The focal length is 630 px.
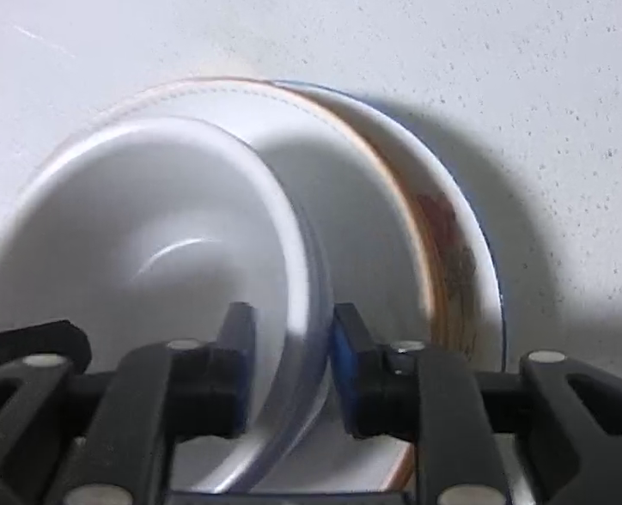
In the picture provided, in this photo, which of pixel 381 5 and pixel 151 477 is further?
pixel 381 5

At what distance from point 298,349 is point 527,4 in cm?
19.3

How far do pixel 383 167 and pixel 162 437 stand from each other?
129 mm

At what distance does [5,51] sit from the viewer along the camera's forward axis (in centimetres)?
36.7

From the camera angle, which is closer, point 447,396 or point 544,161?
point 447,396

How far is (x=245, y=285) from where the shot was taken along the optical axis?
7.23 inches

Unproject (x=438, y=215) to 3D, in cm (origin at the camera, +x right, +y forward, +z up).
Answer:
(4.0, 19.6, 1.1)

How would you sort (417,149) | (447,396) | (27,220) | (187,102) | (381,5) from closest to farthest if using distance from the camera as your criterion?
(447,396), (27,220), (417,149), (187,102), (381,5)

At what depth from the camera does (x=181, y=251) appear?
19.2 centimetres

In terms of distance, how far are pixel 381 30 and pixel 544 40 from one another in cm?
7.2

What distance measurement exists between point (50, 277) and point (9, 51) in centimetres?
25.4

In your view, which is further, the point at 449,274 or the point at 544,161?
the point at 544,161

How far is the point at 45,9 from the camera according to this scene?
0.36 meters

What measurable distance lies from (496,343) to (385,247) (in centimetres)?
4.4

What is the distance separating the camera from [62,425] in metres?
0.08

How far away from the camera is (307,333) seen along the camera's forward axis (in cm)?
12.9

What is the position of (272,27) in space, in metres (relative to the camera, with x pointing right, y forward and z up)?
(-0.018, 0.288, 0.106)

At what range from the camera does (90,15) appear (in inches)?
13.47

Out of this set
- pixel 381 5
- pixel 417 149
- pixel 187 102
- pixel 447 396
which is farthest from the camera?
pixel 381 5

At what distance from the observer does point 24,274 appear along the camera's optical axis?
17.8 cm

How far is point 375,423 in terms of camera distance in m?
0.10

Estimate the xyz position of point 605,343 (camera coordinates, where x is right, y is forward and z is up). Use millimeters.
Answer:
(100, 200, -34)

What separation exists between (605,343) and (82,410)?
0.573ft
